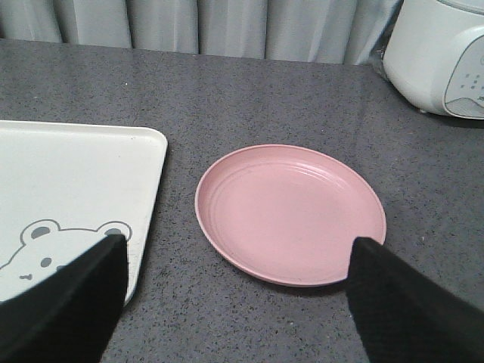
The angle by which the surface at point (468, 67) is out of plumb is 2°.
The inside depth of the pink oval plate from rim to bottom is 2.0 cm.
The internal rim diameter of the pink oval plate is 18.5 cm.
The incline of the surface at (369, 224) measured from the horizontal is 35°.
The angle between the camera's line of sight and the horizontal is 42°.
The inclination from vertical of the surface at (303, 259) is 88°.
